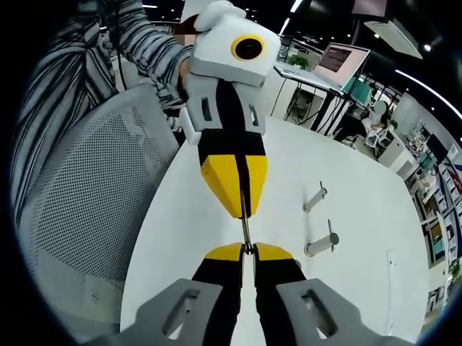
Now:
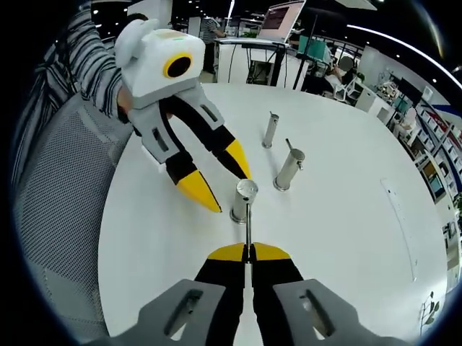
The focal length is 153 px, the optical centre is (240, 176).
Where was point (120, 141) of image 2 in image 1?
[163, 158]
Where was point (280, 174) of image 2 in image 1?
[313, 244]
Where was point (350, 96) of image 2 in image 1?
[380, 143]
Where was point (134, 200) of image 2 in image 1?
[176, 236]
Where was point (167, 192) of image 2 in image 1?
[212, 238]
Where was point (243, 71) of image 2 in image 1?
[286, 95]
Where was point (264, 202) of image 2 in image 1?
hidden
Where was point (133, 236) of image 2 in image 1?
[171, 270]
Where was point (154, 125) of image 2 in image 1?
moved
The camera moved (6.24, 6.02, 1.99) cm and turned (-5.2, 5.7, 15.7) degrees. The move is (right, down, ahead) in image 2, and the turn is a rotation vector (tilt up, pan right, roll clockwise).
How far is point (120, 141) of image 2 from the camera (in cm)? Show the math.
In image 1: (163, 158)
Lens distortion: too large to triangulate
Depth ≈ 24.1 cm
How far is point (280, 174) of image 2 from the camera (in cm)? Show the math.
In image 1: (313, 244)
Lens distortion: too large to triangulate
Depth ≈ 20.4 cm
